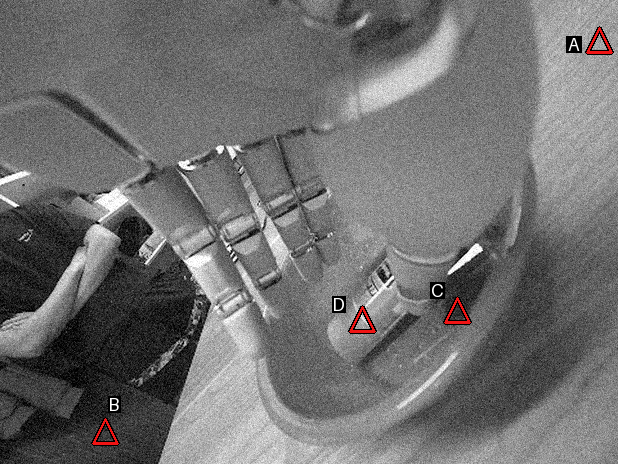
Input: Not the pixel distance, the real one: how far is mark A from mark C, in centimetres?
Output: 17.8 cm
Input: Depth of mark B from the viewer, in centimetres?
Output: 126.3 cm
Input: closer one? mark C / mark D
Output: Mark C
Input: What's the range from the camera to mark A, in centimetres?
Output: 16.0 cm
